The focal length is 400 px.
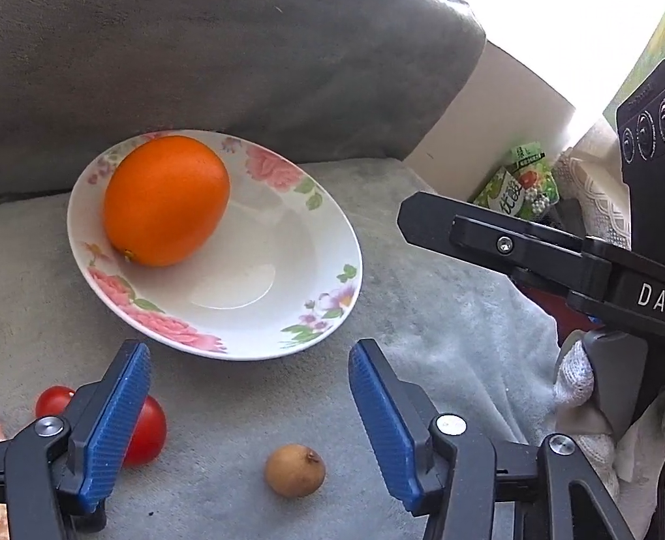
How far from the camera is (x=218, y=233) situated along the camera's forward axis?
0.251 metres

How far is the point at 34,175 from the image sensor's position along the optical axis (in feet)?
0.623

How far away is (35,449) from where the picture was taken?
5.9 cm

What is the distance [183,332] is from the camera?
177 mm

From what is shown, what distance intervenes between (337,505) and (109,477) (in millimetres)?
145

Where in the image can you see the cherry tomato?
(145, 430)

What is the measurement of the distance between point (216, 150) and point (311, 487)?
0.750 ft

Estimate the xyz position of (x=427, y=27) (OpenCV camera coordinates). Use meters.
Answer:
(0.093, -0.207, 0.299)

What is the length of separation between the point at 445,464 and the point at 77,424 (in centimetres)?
7.9

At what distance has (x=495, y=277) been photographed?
373 mm

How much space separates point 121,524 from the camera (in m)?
0.128

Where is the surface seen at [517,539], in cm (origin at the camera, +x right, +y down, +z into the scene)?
(4.1, 5.4, 6.2)

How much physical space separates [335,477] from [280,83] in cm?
25.9

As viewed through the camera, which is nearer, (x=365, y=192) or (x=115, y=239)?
(x=115, y=239)

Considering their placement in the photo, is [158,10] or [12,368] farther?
[158,10]

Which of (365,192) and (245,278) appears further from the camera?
(365,192)

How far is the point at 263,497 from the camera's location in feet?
0.552

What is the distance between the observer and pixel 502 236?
118 mm
